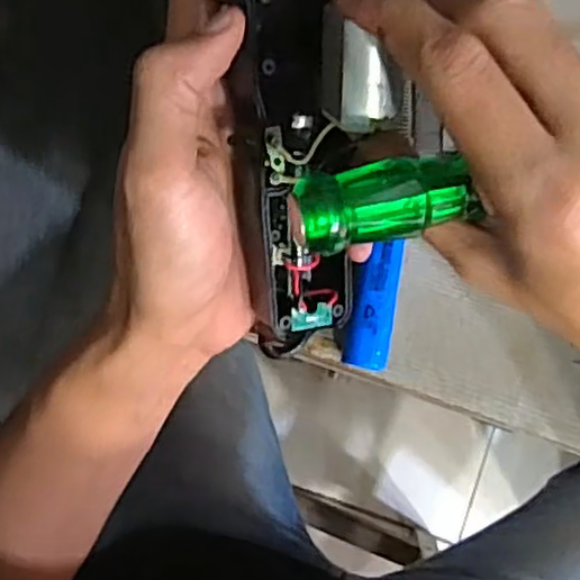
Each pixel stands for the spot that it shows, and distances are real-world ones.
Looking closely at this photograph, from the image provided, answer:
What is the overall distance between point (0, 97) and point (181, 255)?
1.473 ft

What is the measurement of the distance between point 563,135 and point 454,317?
0.134 metres

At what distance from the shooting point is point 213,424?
680 millimetres

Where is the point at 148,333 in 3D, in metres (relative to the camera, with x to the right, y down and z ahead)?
(-0.050, 0.015, 0.277)

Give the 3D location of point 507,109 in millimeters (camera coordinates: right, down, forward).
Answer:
(59, -49, 202)

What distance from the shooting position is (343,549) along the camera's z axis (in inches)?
46.28

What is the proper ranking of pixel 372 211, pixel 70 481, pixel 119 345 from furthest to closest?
pixel 70 481, pixel 119 345, pixel 372 211

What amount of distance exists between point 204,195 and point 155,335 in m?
0.057

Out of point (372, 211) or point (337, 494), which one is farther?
point (337, 494)

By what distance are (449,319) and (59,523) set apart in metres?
0.195

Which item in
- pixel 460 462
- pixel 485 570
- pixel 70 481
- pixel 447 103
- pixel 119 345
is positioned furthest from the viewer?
pixel 460 462

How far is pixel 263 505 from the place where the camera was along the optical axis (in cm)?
65.5

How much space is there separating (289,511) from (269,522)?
0.031 m

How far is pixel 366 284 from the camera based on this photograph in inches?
12.23

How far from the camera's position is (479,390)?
323mm

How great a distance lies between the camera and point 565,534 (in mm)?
665

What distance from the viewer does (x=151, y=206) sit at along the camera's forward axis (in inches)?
9.67

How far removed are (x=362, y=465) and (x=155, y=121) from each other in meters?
1.011

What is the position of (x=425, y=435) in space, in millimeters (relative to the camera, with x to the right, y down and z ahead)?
(214, 228, 1195)

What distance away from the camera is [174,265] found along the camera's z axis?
25.5 centimetres

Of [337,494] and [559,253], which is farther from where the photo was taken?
[337,494]

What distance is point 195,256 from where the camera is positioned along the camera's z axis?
0.838 feet

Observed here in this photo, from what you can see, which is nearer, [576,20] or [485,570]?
[576,20]
